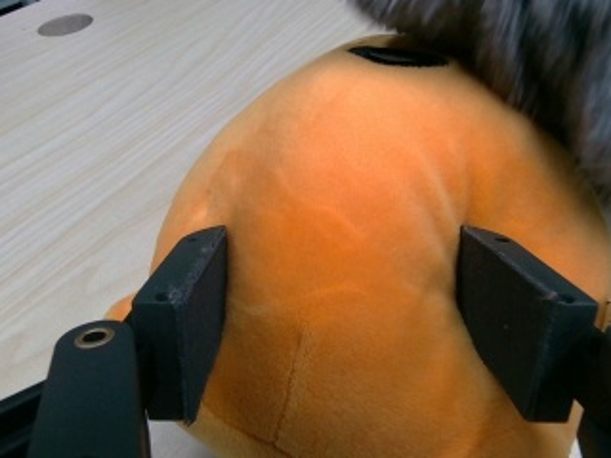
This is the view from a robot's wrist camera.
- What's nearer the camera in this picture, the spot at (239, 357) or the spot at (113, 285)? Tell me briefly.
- It's the spot at (239, 357).
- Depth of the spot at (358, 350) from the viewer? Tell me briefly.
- 7.9 centimetres or so.
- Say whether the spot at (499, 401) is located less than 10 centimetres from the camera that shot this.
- Yes.
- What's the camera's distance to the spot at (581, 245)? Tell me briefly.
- Approximately 9.9 centimetres.
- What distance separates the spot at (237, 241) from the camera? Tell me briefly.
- Close to 9.0 centimetres.
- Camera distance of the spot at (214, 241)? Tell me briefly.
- Roughly 8.4 centimetres.
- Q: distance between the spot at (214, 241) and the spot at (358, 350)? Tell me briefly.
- I get 3.5 centimetres.
